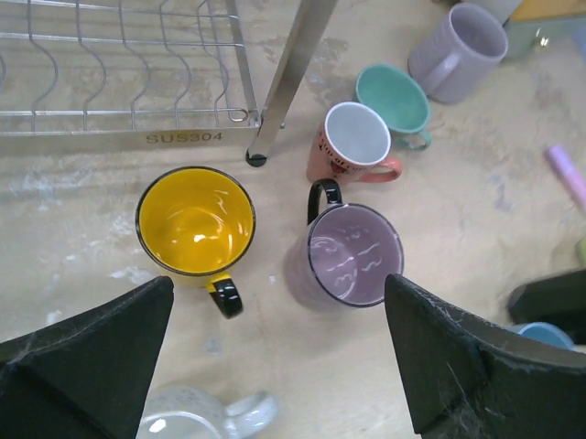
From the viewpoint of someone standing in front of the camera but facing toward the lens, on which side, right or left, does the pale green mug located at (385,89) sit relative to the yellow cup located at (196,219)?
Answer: Left
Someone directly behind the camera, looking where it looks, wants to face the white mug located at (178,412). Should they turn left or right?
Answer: Left
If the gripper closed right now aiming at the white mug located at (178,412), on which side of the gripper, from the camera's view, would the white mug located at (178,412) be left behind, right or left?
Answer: Left
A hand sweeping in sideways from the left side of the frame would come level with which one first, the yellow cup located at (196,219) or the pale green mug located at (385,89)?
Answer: The yellow cup
